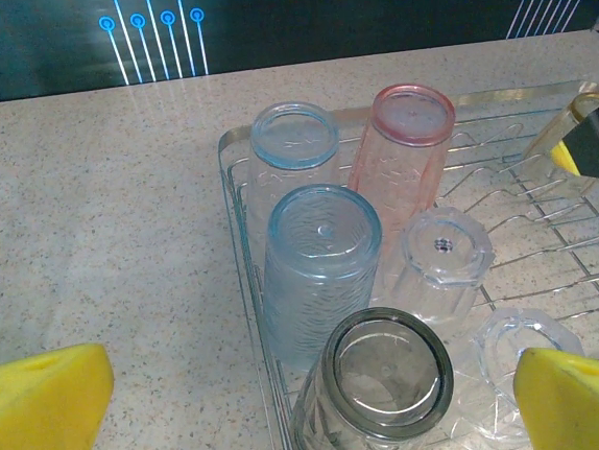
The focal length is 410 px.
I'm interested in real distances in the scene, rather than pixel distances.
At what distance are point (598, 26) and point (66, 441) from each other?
408 mm

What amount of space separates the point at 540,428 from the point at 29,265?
44.0cm

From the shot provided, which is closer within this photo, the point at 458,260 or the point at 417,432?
the point at 417,432

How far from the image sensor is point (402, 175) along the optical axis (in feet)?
0.976

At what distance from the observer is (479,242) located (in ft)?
0.954

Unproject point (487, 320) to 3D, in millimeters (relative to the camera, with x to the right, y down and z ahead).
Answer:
(124, 62, 264)

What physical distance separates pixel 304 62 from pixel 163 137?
0.805ft

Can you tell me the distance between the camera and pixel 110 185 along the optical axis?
0.457m

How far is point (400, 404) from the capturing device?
17.4cm

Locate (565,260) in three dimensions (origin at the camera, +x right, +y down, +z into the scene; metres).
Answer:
(0.276, 0.037, 0.414)

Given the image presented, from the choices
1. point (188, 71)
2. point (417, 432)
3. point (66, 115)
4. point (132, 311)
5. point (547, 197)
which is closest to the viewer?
point (417, 432)

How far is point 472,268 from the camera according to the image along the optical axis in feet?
0.913

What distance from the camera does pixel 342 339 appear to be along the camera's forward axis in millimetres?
191

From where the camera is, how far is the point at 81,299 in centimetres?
37.6

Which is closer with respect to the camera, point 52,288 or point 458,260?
point 458,260

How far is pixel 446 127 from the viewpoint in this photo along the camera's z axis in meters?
0.283

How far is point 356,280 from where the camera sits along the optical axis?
0.221 metres

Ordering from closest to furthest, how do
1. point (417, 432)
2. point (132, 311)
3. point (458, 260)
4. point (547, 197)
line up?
point (417, 432), point (458, 260), point (132, 311), point (547, 197)

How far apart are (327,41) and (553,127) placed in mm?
333

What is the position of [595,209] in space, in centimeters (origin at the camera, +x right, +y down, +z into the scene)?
(34.0, -1.8, 45.6)

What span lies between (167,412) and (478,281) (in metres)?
0.256

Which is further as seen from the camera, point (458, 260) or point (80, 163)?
point (80, 163)

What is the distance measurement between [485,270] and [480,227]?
0.037 meters
